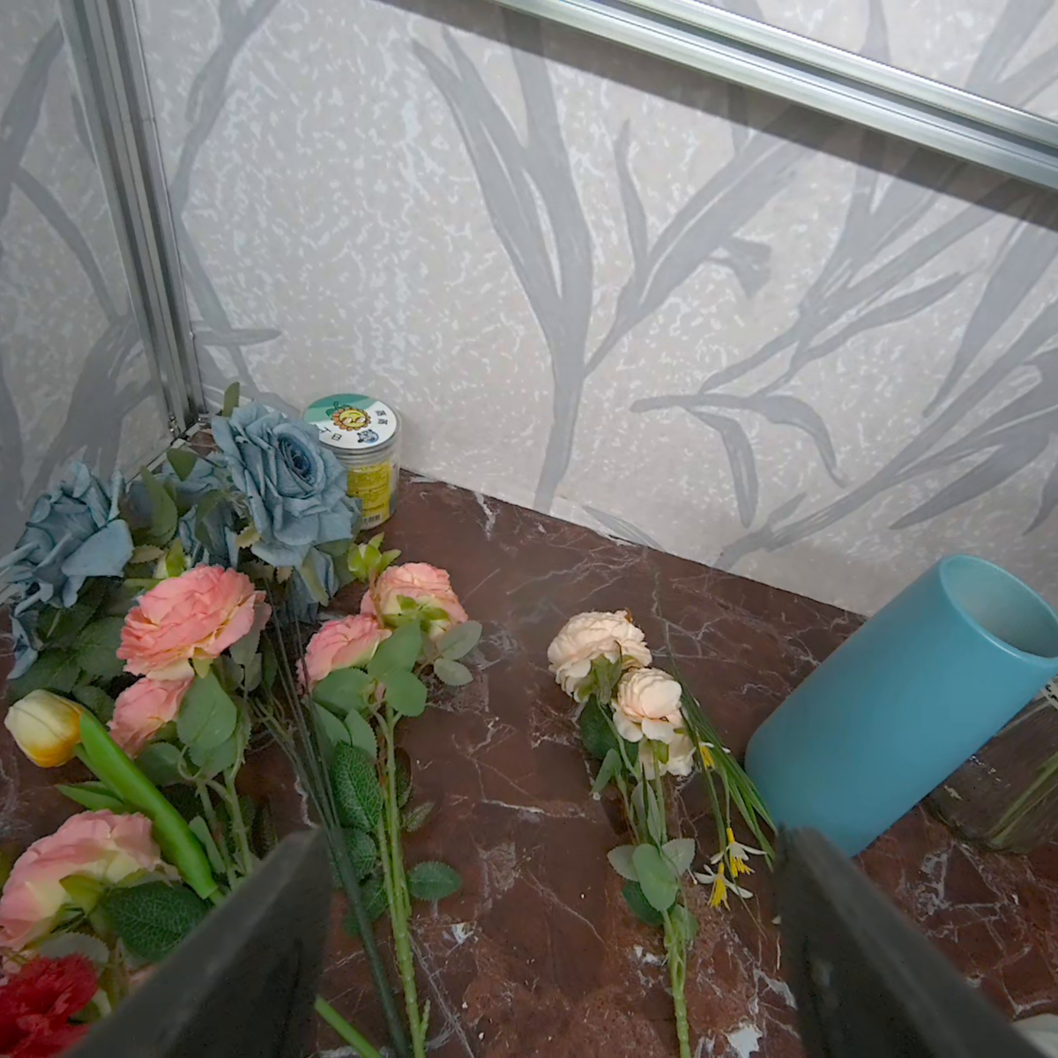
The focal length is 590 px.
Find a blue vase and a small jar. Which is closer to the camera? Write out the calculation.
Blue vase: pixel (922, 685), depth ~ 32.3 cm
Small jar: pixel (353, 420), depth ~ 50.9 cm
Depths: 32.3 < 50.9
Answer: blue vase
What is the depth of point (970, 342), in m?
0.475
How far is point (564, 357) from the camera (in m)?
0.542
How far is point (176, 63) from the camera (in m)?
0.448
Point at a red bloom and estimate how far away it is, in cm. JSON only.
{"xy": [18, 1023], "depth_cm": 21.5}
